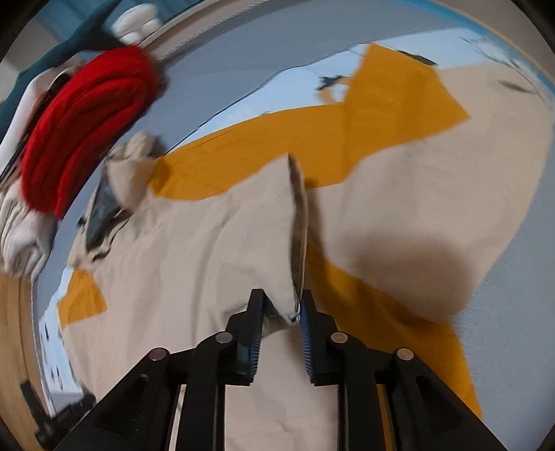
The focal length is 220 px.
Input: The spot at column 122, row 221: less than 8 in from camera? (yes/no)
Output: no
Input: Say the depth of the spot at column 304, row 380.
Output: Measured from the camera, the spot at column 304, row 380 is 5.5 in away.
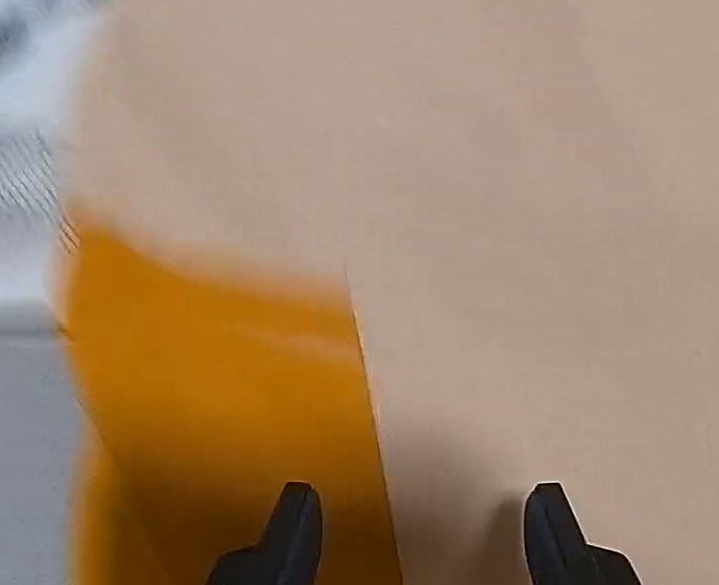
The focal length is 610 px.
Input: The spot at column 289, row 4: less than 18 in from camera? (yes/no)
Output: yes
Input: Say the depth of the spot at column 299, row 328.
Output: Measured from the camera, the spot at column 299, row 328 is 6.6 in away.
